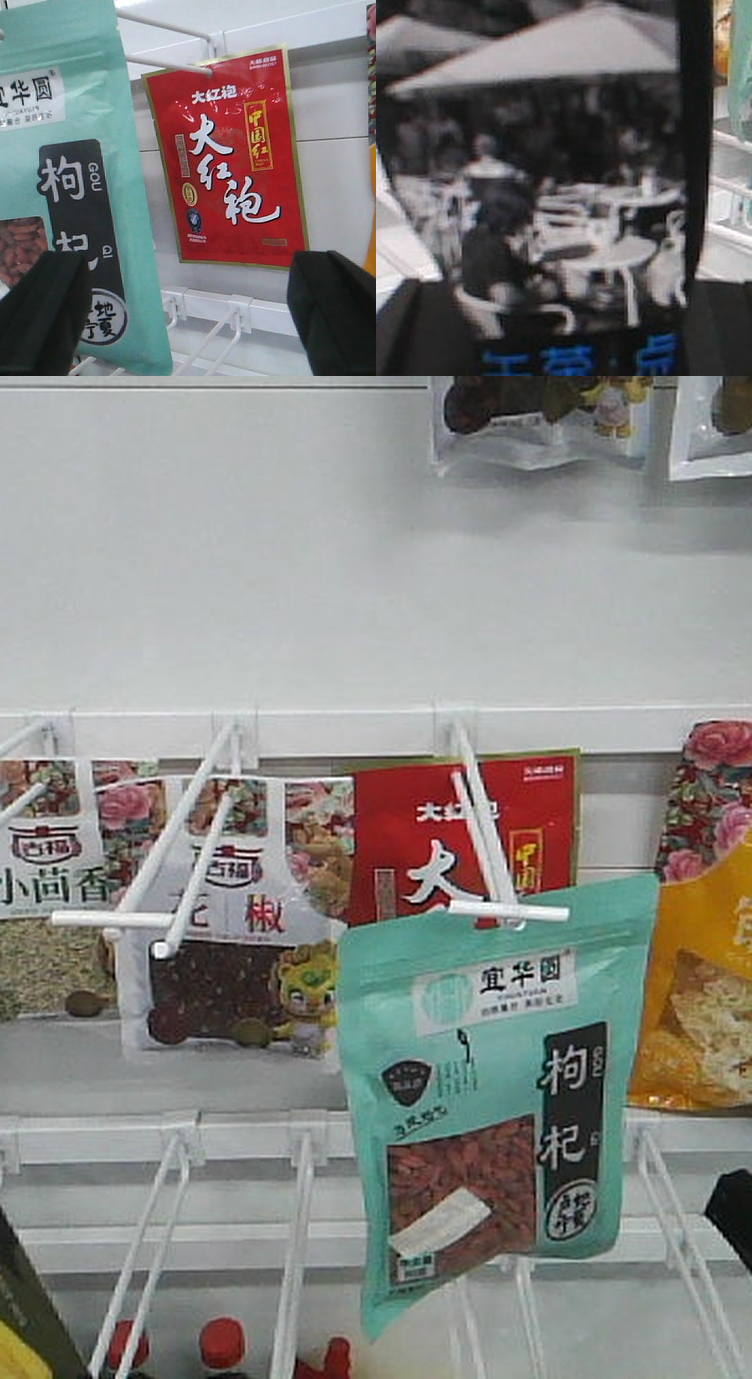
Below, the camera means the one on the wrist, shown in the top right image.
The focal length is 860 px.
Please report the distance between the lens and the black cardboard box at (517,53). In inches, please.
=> approx. 2.9 in
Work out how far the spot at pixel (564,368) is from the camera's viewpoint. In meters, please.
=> approx. 0.096 m
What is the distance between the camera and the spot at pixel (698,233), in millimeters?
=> approx. 88 mm
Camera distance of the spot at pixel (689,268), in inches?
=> approx. 3.6 in
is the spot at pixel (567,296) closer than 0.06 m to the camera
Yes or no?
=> no
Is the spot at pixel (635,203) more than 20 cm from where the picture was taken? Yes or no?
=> no
